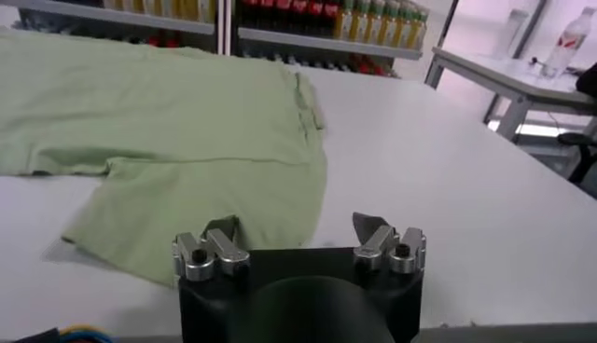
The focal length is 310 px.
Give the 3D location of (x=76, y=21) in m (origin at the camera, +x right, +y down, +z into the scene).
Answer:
(-1.054, -0.718, 1.437)

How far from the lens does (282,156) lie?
34.2 centimetres

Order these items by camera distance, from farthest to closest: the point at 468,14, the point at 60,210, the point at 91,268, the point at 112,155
the point at 468,14 > the point at 112,155 > the point at 60,210 > the point at 91,268

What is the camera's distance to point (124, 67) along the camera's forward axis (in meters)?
0.492

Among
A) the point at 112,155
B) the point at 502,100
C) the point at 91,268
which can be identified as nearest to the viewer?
the point at 91,268

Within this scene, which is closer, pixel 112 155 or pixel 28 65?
pixel 112 155

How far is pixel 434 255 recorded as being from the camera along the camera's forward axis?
0.254 meters

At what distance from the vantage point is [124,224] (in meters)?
0.229

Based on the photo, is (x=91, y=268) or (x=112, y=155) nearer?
(x=91, y=268)

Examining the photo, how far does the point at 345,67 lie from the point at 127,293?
62.19 inches

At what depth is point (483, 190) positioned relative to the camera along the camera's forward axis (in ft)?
1.155

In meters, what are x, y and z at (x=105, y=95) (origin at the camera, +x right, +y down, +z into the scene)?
(-0.255, -0.104, 0.399)

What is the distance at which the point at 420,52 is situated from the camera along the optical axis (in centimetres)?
149.8

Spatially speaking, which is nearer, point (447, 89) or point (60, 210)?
point (60, 210)

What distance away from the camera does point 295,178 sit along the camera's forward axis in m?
0.313

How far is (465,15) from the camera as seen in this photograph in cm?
205.4

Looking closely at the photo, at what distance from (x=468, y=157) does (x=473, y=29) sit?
85.90 inches

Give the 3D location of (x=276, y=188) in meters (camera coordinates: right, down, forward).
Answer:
(-0.024, 0.013, 0.295)

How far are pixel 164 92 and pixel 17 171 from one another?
212mm

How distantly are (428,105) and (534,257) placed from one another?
375 mm

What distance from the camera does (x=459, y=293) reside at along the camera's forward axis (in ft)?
0.741

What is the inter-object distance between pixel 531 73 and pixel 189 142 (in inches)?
50.57

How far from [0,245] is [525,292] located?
0.374 meters
